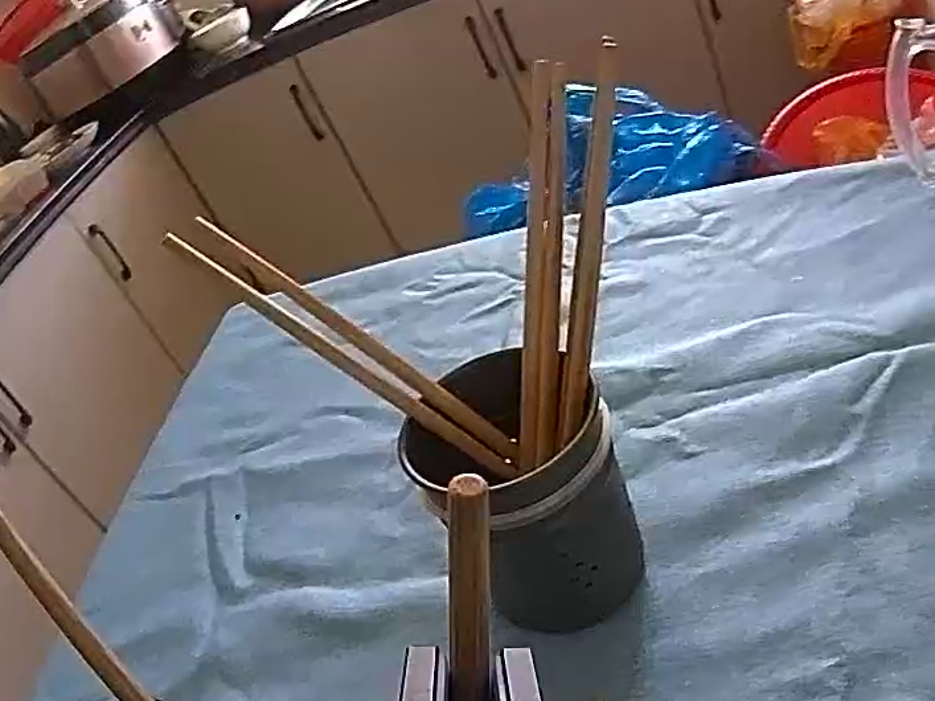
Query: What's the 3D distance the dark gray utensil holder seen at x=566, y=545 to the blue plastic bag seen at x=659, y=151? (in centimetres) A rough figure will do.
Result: 53 centimeters
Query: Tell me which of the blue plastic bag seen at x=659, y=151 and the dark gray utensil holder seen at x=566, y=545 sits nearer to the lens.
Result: the dark gray utensil holder
